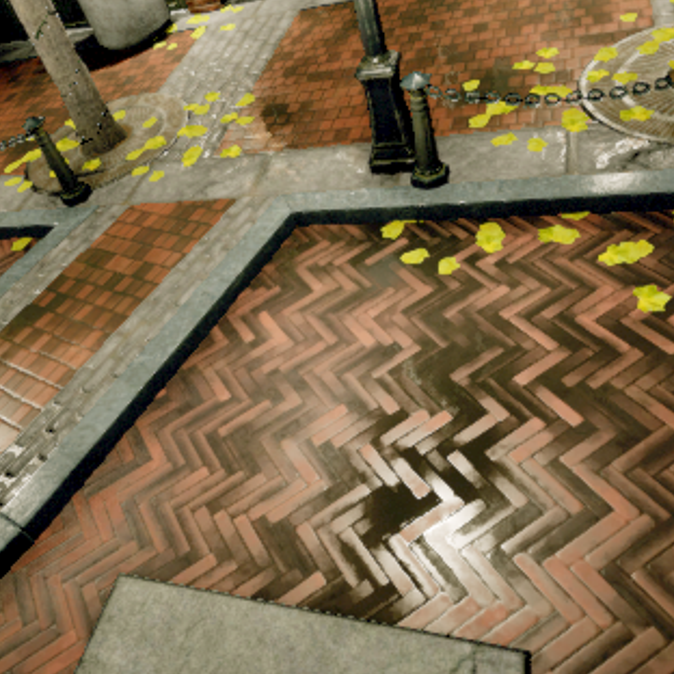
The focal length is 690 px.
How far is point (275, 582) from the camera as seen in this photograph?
3.51m

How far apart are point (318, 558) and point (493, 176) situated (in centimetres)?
299

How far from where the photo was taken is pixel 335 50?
282 inches

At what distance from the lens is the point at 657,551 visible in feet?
10.6

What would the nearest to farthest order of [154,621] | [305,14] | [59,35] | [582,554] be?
[582,554] → [154,621] → [59,35] → [305,14]

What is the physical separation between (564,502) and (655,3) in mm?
4933

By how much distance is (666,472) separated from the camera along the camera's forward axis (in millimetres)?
3451

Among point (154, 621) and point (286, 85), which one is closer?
point (154, 621)

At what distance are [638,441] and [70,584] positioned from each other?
120 inches

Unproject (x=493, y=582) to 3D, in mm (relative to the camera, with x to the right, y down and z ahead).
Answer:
(695, 1096, 3284)

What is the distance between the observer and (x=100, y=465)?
4262 mm

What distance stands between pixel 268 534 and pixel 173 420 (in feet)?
3.57

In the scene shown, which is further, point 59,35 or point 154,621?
point 59,35

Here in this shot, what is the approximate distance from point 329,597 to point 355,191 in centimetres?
305

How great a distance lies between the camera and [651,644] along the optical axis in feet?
9.81

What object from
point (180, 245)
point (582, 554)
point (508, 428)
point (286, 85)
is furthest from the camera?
point (286, 85)

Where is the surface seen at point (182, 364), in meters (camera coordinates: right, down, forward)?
(-1.07, 0.17, 4.69)

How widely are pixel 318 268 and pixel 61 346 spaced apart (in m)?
1.97

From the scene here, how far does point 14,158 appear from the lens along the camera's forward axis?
289 inches

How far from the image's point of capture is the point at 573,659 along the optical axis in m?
3.01

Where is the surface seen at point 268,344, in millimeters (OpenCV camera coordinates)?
(-470, 37, 4625)

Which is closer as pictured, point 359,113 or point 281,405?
point 281,405

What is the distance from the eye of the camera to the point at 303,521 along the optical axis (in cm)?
370
